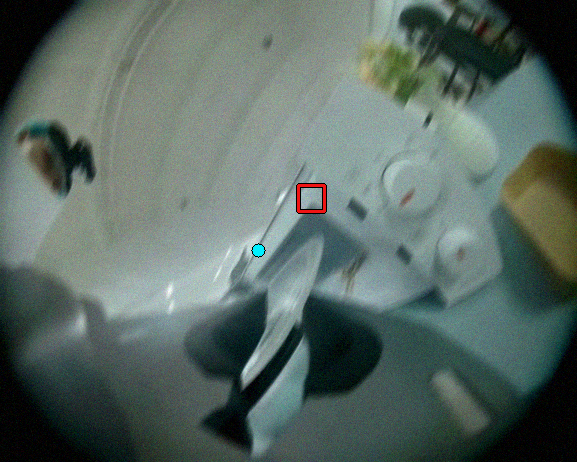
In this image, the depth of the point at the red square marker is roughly 152mm.
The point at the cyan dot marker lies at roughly 250mm from the camera.
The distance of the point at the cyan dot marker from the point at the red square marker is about 147mm.
